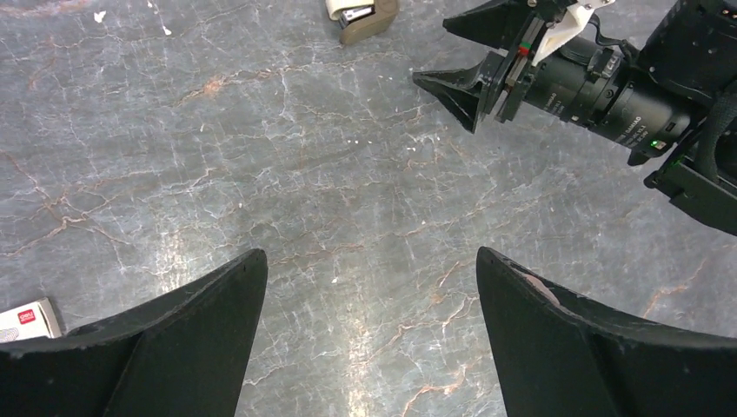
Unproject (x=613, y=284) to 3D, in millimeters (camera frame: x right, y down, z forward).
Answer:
(295, 92, 460)

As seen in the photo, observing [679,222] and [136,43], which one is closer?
[136,43]

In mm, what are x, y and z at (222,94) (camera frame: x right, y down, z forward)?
(-131, -100, 323)

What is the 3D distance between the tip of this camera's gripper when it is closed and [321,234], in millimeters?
199

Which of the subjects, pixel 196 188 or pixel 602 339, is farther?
pixel 196 188

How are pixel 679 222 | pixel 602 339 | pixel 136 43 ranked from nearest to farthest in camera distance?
pixel 602 339, pixel 136 43, pixel 679 222

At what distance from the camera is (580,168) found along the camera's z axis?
0.46 m

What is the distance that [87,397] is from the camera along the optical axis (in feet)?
0.19

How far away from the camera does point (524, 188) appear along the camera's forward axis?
1.394 feet

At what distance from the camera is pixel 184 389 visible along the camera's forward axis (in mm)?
84

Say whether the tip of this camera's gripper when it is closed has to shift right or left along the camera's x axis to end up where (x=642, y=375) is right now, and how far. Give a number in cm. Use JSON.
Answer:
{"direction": "right", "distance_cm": 4.3}

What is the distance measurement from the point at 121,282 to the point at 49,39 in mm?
193

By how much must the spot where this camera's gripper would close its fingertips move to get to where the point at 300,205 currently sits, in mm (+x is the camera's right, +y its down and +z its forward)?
(-65, -22, 189)

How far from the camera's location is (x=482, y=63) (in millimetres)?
255

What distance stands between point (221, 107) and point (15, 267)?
0.19 metres

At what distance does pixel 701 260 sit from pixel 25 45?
78.4 centimetres

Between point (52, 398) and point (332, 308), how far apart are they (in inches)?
11.57

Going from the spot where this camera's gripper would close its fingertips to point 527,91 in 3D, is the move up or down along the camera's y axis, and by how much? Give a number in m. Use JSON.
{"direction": "up", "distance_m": 0.107}

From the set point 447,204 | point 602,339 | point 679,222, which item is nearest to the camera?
point 602,339

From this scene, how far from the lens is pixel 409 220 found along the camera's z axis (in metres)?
0.37

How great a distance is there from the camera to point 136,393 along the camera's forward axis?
6.7 cm

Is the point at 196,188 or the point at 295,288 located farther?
the point at 295,288

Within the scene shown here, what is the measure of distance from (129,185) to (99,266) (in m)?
0.07

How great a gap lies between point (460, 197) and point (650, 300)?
1.012 feet

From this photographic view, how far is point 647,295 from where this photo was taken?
479 millimetres

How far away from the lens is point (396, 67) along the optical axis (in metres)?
0.38

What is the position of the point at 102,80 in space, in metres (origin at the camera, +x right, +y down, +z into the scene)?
(-0.214, -0.102, 0.293)
